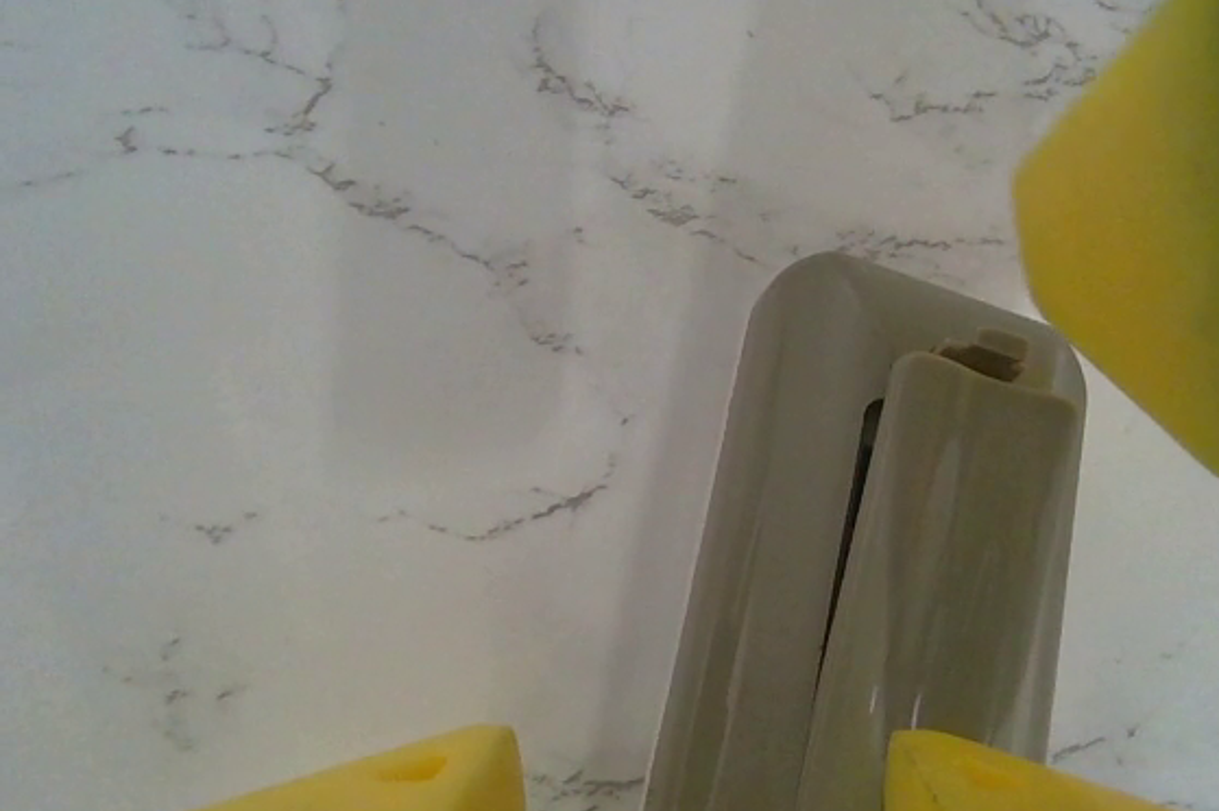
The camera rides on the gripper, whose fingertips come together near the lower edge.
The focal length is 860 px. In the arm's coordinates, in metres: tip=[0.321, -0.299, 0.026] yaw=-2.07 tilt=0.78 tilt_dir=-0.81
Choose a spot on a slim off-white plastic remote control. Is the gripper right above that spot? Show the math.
Slim off-white plastic remote control: at (753, 535)
Going straight down, the gripper lands at: (703, 774)
Error right in the image ≈ 0.005 m
Error up in the image ≈ 0.027 m
Image right, in the arm's axes = (cos(yaw), sin(yaw)) = (cos(-2.07), sin(-2.07)) = (-0.479, -0.878)
Image up, in the arm's axes = (-sin(yaw), cos(yaw)) = (0.878, -0.479)
Move = error right × image right + error up × image up = 0.005 × (-0.479, -0.878) + 0.027 × (0.878, -0.479) = (0.021, -0.017) m
Target = tip + move = (0.321, -0.299) + (0.021, -0.017) = (0.342, -0.316) m
Length of the move = √(0.021² + (-0.017)²) = 0.027 m
Lined up (within 0.02 m)? 0.027 ≥ 0.02, so no
